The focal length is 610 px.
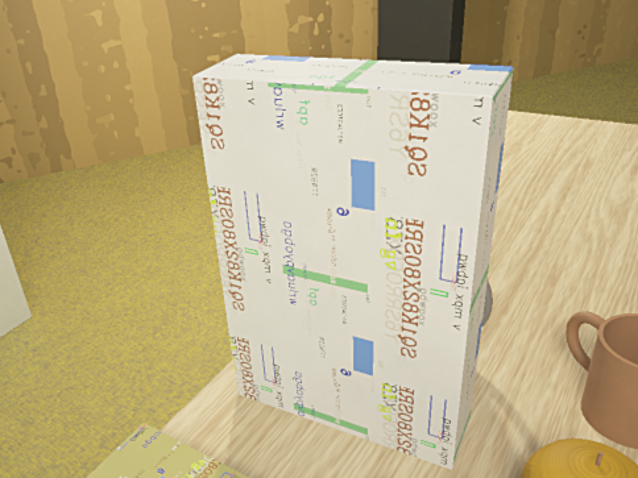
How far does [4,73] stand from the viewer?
7.727ft

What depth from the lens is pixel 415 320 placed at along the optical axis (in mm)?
418

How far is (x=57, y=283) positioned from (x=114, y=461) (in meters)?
1.542

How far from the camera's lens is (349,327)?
0.446 m

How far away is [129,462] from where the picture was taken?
453mm

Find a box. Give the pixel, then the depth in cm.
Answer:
(356, 236), 40.5 cm

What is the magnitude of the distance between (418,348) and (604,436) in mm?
185

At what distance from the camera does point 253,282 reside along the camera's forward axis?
46.6 centimetres

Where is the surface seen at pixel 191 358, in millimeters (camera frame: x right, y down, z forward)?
(-325, 306, 1528)

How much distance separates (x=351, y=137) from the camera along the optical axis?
0.371 meters

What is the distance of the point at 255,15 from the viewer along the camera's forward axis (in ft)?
8.721

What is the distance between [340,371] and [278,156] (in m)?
0.178

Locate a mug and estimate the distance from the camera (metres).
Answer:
(630,389), 0.467 metres

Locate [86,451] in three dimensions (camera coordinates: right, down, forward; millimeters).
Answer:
(-505, 461, 1277)

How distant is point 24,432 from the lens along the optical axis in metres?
1.322
